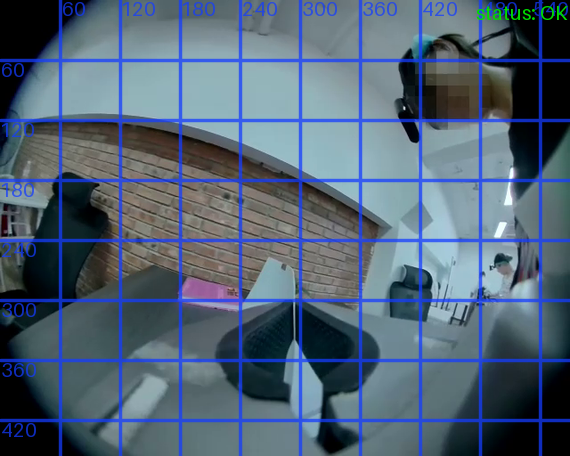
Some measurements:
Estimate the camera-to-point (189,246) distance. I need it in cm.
56.0 cm
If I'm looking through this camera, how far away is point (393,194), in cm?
88.6 cm
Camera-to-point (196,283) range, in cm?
47.0 cm
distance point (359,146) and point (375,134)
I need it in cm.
32.9 cm
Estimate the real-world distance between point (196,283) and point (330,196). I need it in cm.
87.6 cm
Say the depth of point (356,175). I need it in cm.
74.4 cm
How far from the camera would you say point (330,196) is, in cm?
84.0 cm
